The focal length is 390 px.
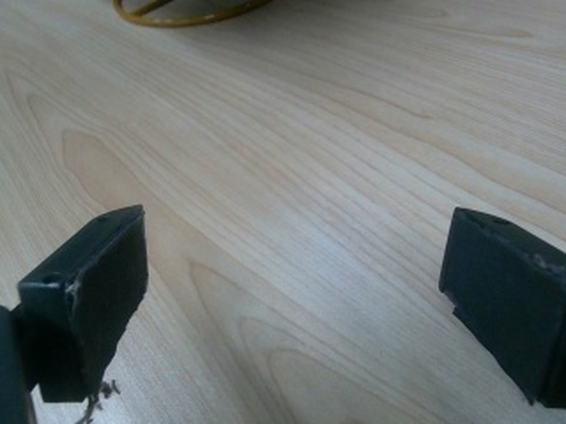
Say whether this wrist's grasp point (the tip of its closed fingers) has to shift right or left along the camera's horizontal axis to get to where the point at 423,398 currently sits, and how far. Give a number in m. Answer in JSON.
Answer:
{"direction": "right", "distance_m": 0.040}

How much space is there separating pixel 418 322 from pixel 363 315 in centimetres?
1.7

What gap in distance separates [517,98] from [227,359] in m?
0.180

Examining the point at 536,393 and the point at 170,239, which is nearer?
the point at 536,393

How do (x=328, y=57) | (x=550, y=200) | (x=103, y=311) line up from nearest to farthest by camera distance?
1. (x=103, y=311)
2. (x=550, y=200)
3. (x=328, y=57)

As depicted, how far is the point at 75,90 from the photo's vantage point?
0.777 feet

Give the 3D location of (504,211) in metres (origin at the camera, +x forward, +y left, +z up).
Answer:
(0.151, -0.084, 0.000)

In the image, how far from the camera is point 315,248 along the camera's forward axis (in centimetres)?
14.8

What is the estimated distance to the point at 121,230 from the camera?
0.265 feet

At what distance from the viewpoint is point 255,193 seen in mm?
167

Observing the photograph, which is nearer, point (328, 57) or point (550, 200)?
point (550, 200)

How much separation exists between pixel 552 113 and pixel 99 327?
204 millimetres

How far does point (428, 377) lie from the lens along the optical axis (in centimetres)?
11.6

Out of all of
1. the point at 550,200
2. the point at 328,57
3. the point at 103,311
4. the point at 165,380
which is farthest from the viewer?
the point at 328,57

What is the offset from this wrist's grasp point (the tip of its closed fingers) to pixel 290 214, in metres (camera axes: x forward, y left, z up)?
(0.046, -0.002, 0.007)

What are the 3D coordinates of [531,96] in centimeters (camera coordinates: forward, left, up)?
(19.2, -11.9, 5.6)

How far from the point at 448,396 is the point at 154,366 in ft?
0.295

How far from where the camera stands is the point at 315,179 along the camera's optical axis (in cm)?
17.0

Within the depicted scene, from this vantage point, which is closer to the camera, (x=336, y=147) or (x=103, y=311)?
(x=103, y=311)

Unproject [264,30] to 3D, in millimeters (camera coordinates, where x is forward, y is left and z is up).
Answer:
(260, 13, 123)

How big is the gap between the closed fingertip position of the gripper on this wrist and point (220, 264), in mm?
43

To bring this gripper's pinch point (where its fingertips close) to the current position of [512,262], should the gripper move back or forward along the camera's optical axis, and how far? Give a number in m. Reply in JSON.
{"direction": "back", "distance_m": 0.035}

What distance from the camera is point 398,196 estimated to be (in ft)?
0.523

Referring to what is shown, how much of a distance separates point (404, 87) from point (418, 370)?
0.145m

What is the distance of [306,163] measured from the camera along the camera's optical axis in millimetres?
176

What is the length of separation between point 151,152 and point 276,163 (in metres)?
0.065

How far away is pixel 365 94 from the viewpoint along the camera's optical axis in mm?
205
